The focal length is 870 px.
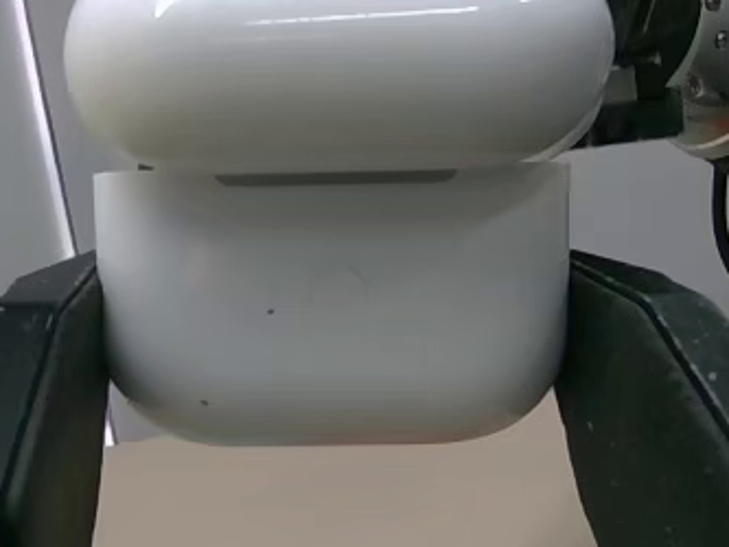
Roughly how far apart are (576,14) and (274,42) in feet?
0.085

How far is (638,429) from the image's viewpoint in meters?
0.080

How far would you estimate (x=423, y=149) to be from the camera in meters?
0.078

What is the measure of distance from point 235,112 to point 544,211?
0.033m

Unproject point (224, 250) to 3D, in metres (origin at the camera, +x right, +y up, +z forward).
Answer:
(-0.014, 0.002, 0.085)

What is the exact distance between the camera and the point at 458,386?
89 millimetres

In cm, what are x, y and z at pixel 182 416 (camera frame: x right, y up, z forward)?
(-1.9, -1.5, 8.8)

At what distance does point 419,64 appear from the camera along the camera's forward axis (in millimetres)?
73

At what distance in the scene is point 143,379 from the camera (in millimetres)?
87

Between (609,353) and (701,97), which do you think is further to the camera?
(701,97)

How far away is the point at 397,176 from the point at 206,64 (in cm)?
2.3

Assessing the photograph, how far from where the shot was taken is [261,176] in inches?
3.29

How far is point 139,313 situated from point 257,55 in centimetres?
3.0

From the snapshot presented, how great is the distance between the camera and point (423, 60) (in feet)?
0.238

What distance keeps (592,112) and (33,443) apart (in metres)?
0.056

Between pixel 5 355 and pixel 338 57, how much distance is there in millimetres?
38

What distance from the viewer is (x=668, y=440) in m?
0.074

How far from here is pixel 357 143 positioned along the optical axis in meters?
0.077

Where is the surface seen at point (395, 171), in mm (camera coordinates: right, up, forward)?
(3, 10, 84)

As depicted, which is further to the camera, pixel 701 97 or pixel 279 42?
pixel 701 97
